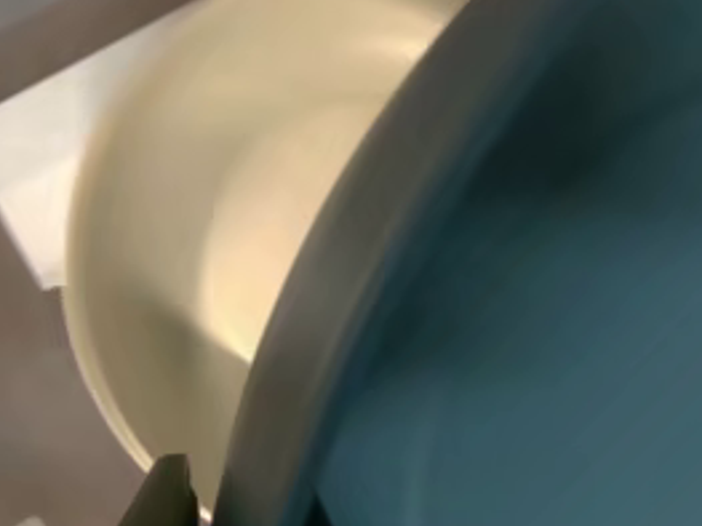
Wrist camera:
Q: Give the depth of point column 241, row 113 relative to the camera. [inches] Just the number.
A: 12.4
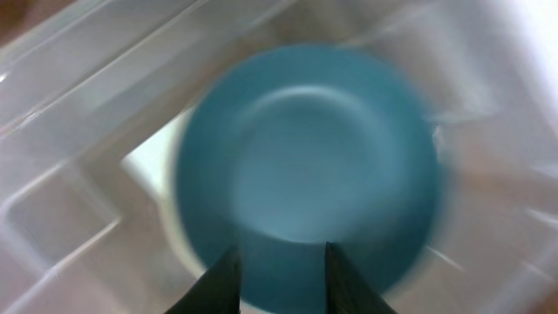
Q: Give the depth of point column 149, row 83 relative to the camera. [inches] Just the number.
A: 10.2
